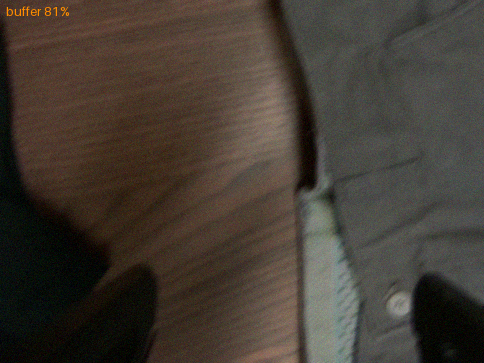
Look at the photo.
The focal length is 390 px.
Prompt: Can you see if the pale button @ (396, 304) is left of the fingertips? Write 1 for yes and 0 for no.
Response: 0

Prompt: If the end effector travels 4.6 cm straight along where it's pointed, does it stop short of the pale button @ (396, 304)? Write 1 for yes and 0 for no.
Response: 1

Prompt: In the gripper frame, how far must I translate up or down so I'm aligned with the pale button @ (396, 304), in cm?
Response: 12.8 cm down

